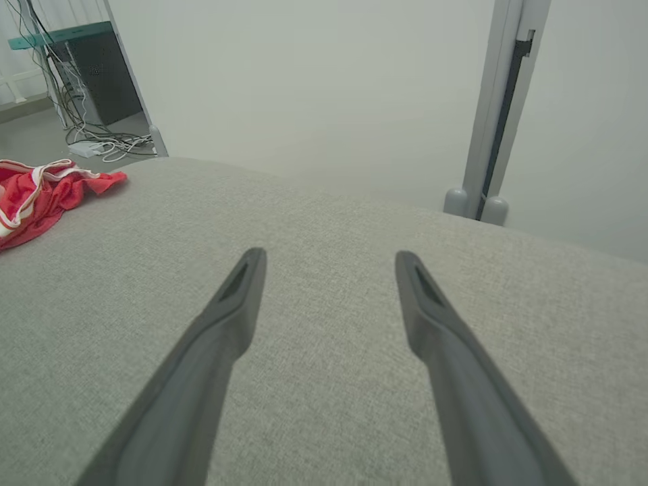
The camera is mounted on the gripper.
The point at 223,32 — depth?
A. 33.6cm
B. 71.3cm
B
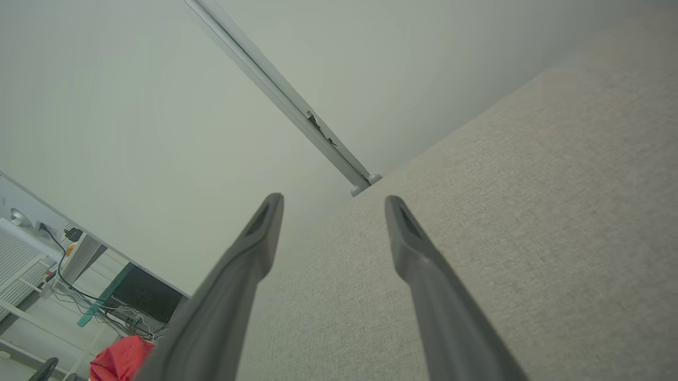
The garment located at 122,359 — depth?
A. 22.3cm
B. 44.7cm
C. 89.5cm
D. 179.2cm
B
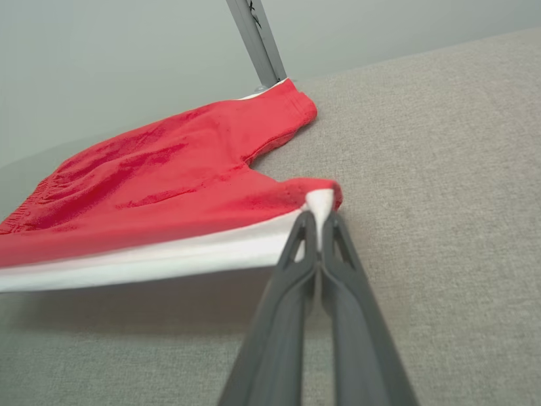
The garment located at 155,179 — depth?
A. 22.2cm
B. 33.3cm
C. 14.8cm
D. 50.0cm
B
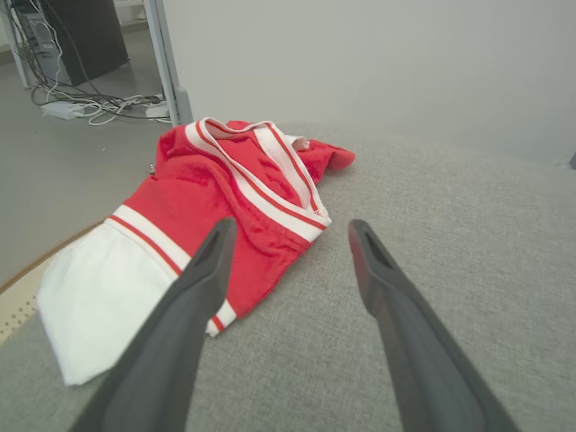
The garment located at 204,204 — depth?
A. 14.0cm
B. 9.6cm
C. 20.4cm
C
